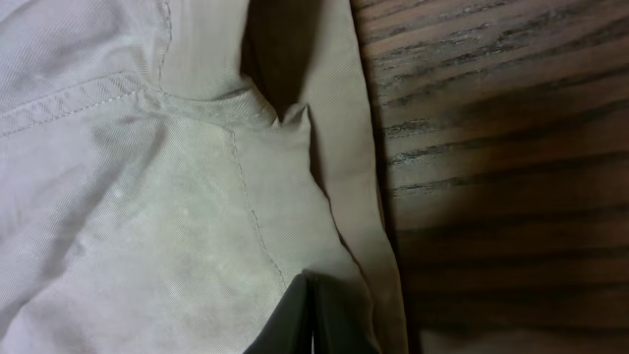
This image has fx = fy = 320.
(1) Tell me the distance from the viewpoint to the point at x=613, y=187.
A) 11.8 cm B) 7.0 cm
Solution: B
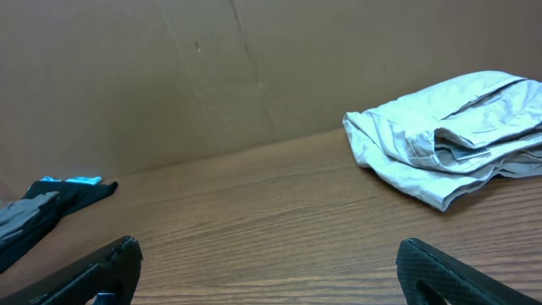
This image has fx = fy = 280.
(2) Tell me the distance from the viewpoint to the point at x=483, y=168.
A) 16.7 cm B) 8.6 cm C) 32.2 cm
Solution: C
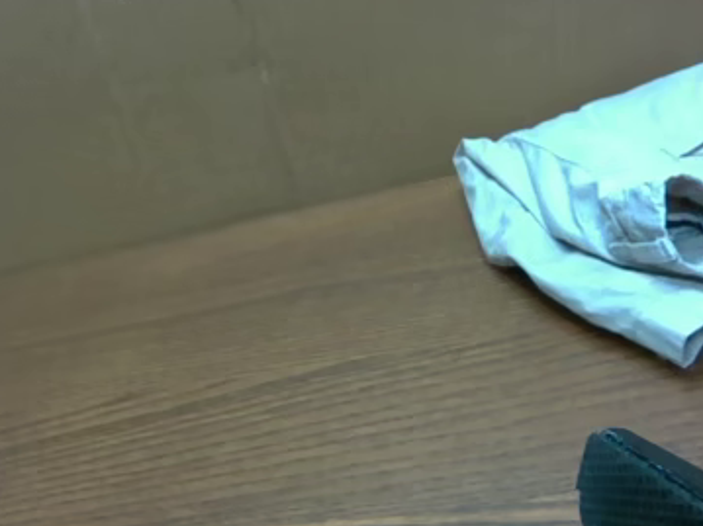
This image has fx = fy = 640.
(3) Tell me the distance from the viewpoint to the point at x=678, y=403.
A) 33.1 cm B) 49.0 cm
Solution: A
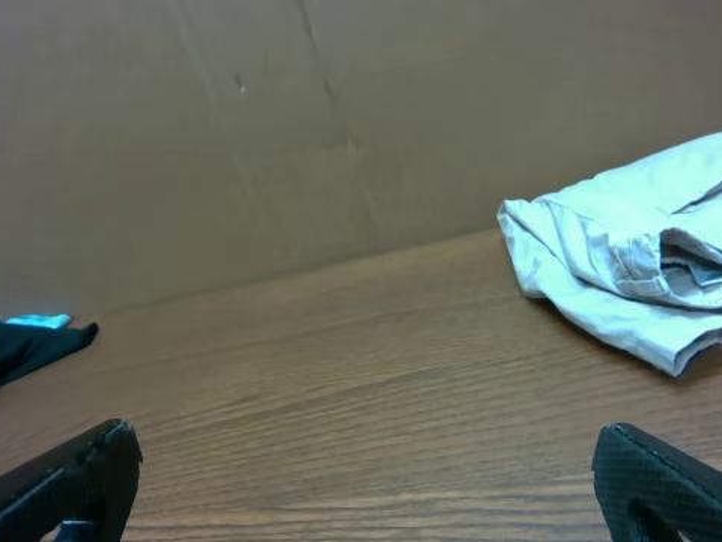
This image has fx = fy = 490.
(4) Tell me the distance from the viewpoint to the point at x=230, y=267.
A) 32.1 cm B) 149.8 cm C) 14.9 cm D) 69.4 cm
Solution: D
